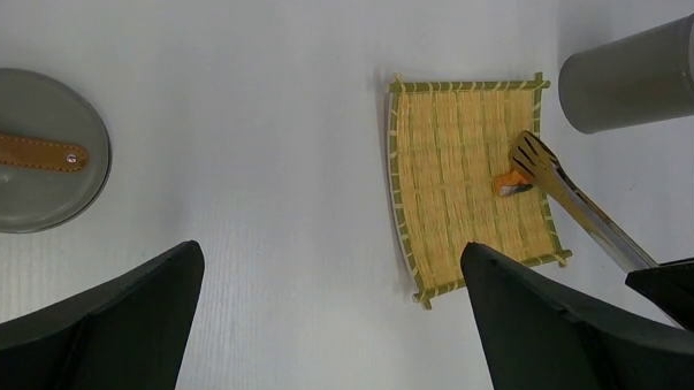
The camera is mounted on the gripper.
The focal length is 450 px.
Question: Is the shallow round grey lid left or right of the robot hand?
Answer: left

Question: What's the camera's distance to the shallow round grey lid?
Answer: 29.3 centimeters

